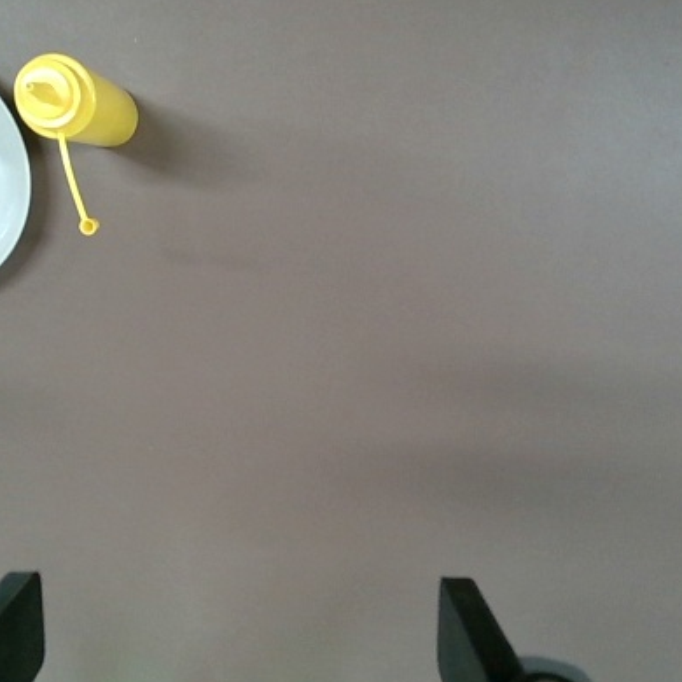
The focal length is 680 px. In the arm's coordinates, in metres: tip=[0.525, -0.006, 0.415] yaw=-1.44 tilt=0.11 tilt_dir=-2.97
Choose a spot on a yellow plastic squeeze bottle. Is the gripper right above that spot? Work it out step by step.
Yellow plastic squeeze bottle: at (63, 98)
Spot straight below the gripper: (270, 307)
Error right in the image ≈ -0.116 m
Error up in the image ≈ 0.149 m
Image right, in the arm's axes = (cos(yaw), sin(yaw)) = (cos(-1.44), sin(-1.44)) = (0.130, -0.991)
Image up, in the arm's axes = (-sin(yaw), cos(yaw)) = (0.991, 0.130)
Move = error right · image right + error up · image up = -0.116 · (0.130, -0.991) + 0.149 · (0.991, 0.130) = (0.133, 0.134) m
New position = tip + move = (0.525, -0.006) + (0.133, 0.134) = (0.658, 0.128) m
Distance to move = √(0.133² + 0.134²) = 0.189 m
Lined up (within 0.02 m)? 0.189 ≥ 0.02, so no
